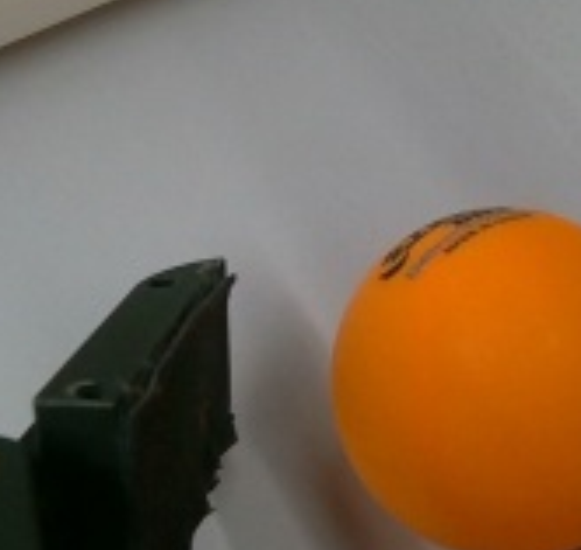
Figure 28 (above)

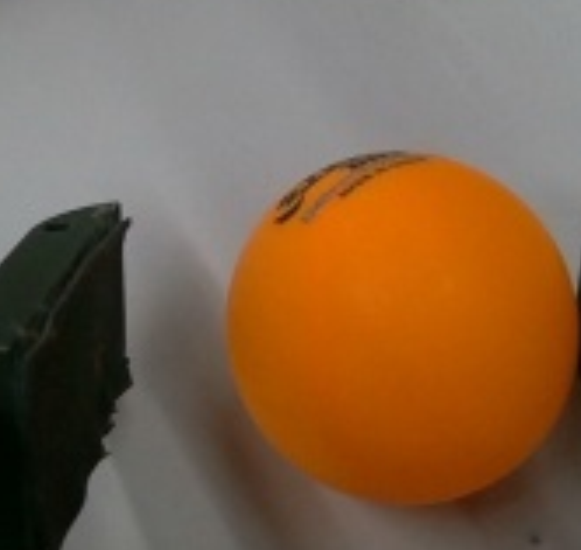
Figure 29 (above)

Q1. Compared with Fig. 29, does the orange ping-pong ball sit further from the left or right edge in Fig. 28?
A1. left

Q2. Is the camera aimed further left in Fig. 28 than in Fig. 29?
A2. yes

